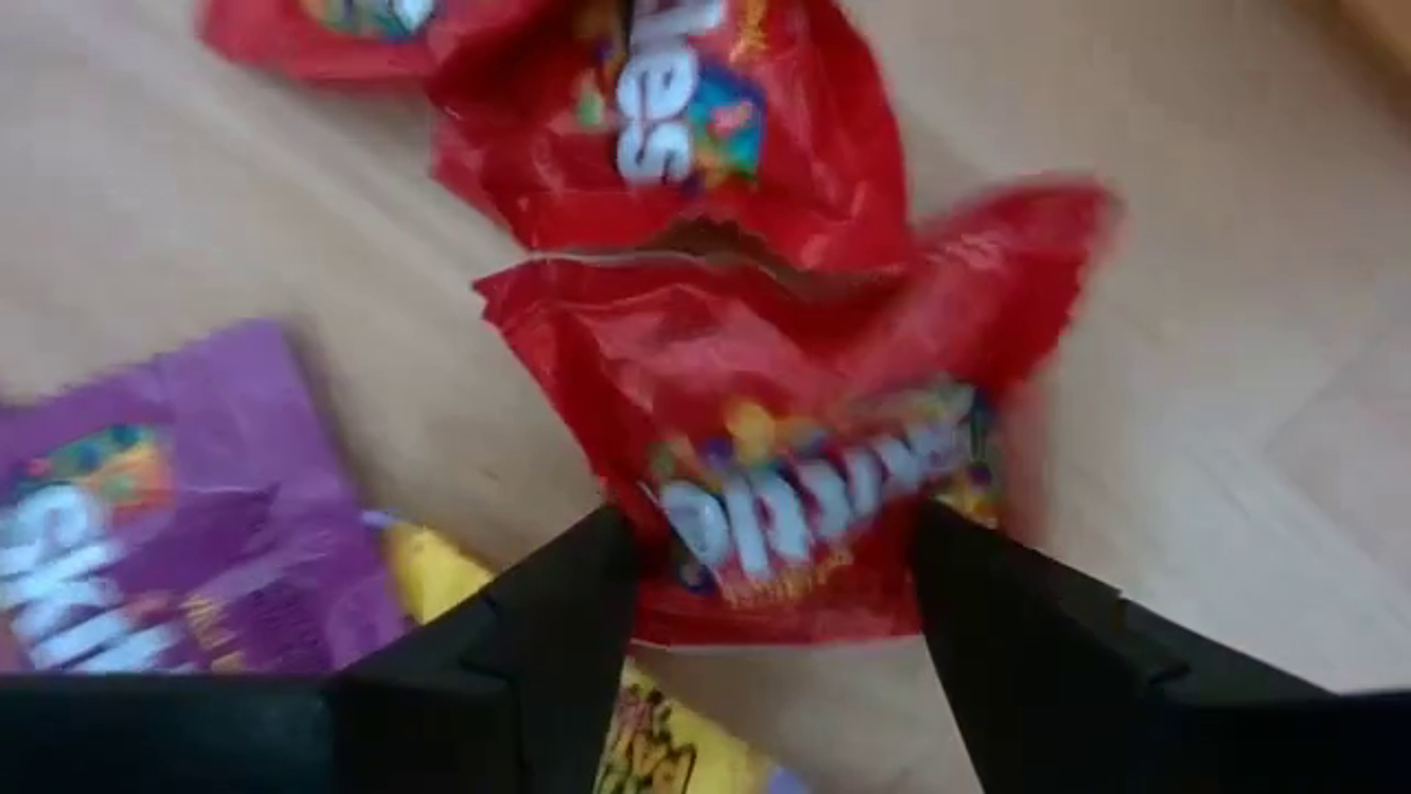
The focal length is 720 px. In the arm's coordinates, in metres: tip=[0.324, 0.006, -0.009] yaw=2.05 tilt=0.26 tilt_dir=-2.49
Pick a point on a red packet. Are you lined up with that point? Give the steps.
Red packet: at (805, 479)
Going straight down, the gripper lands at: (773, 523)
Gap right in the image ≈ 0.002 m
Gap up in the image ≈ 0.011 m
Image right, in the arm's axes = (cos(yaw), sin(yaw)) = (cos(2.05), sin(2.05)) = (-0.461, 0.887)
Image up, in the arm's axes = (-sin(yaw), cos(yaw)) = (-0.887, -0.461)
Move = gap right × image right + gap up × image up = 0.002 × (-0.461, 0.887) + 0.011 × (-0.887, -0.461) = (-0.011, -0.003) m
Target = tip + move = (0.324, 0.006) + (-0.011, -0.003) = (0.313, 0.003) m
Distance to move = √((-0.011)² + (-0.003)²) = 0.011 m
Lined up (within 0.02 m)? 0.011 < 0.02, so yes
